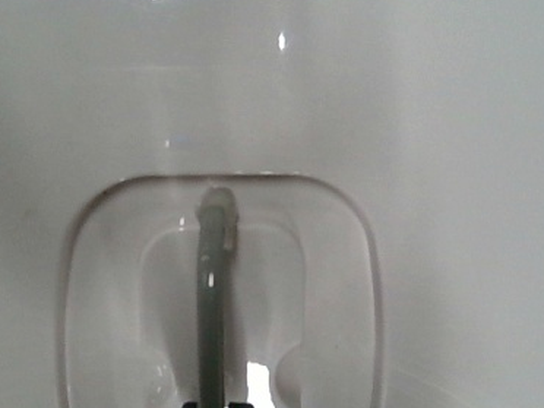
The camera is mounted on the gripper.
viewer distance to point (81, 94) - 157mm
range to point (528, 322) - 174mm
depth at point (183, 250) - 164mm
point (148, 122) distance from lens - 160mm
point (151, 255) depth estimate - 166mm
point (151, 255)–point (148, 122) distance - 38mm
